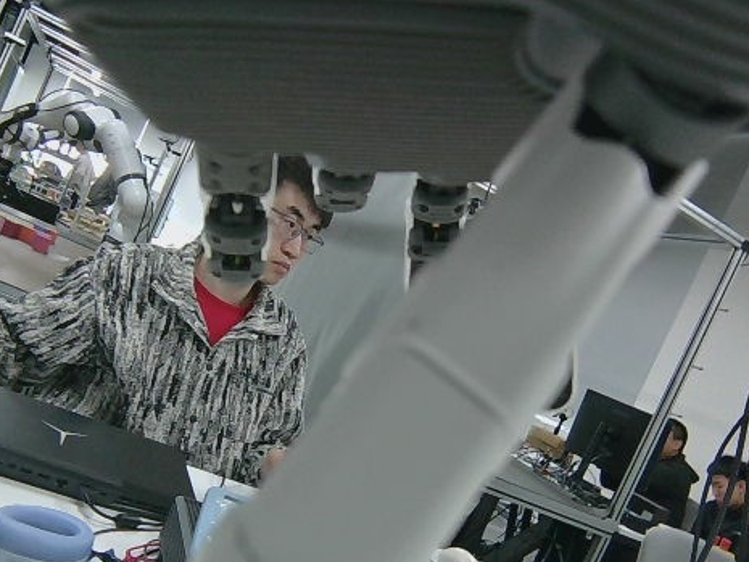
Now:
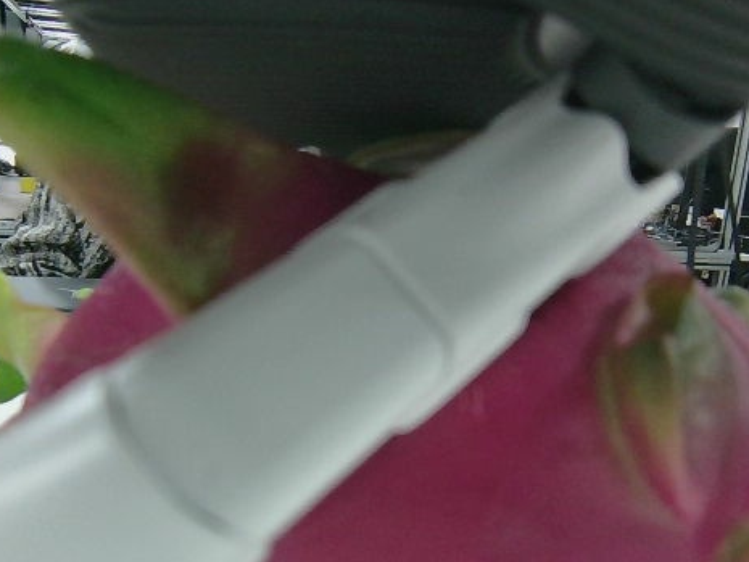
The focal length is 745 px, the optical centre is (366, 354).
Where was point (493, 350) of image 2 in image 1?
out of view
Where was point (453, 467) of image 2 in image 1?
out of view
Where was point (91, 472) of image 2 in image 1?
out of view
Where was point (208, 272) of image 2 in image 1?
out of view
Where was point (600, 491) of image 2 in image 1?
out of view
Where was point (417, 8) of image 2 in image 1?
moved
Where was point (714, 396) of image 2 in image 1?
out of view
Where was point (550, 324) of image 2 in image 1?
out of view
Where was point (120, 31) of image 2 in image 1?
on the gripper
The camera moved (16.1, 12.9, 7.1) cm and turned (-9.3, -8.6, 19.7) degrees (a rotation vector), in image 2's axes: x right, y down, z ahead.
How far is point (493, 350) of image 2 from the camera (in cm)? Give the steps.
In image 1: out of view, so can't triangulate
Depth by eye ≈ 7.3 cm
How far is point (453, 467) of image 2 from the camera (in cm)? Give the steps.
In image 1: out of view, so can't triangulate
Depth by eye ≈ 8.5 cm
